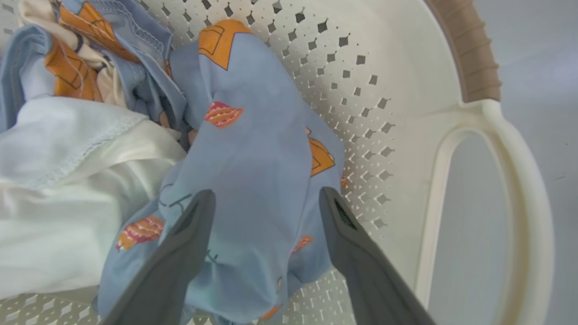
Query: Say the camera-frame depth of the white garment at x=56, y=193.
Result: 107 millimeters from the camera.
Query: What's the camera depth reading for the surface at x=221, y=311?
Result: The depth is 110 millimeters.
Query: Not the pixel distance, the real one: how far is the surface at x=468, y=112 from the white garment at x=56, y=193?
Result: I'd say 167 millimeters.
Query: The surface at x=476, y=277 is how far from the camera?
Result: Close to 260 millimeters.
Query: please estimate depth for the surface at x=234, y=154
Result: Depth: 112 millimeters.
